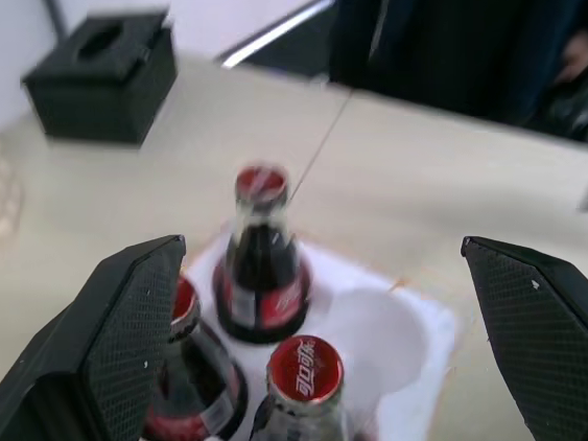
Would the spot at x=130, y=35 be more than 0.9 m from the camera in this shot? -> no
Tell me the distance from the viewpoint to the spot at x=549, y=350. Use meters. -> Its depth is about 0.071 m.
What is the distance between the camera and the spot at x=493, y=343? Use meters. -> Depth: 0.090 m.
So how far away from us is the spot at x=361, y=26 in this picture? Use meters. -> The spot at x=361, y=26 sits about 0.743 m away.
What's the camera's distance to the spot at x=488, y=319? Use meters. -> Estimated at 0.092 m.
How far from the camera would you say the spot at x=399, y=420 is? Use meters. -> 0.213 m, roughly.
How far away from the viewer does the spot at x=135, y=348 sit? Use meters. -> Its depth is about 0.071 m.
